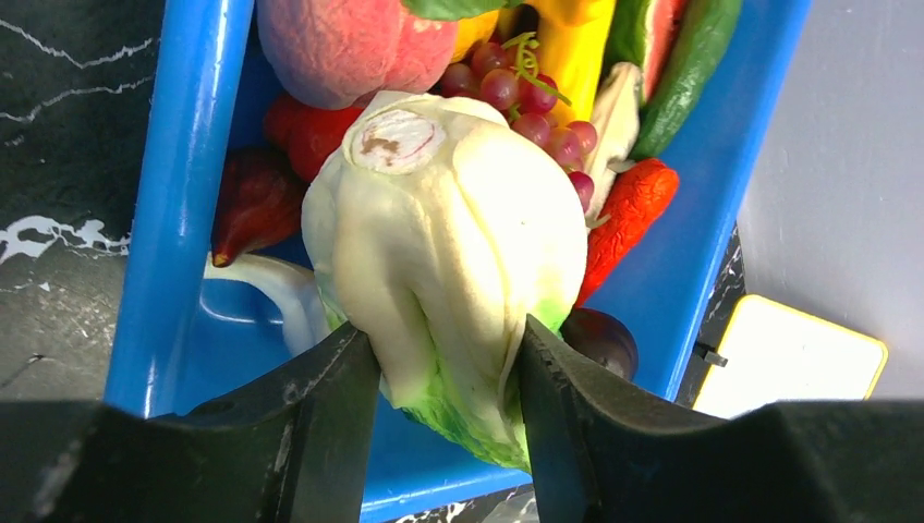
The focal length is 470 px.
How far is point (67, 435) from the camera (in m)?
0.04
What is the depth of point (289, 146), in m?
0.21
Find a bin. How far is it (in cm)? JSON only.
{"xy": [178, 332], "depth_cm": 13.0}
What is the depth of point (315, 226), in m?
0.12
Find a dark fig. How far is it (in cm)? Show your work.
Location: (258, 211)
Edge pixels: (252, 249), (270, 148)
Apparent size = sqrt((270 - 252)^2 + (249 - 148)^2) = 103 px
Actual size ≈ 4.7 cm
Distance from the camera = focal length * actual size / apparent size = 470 * 4.7 / 103 = 21.4 cm
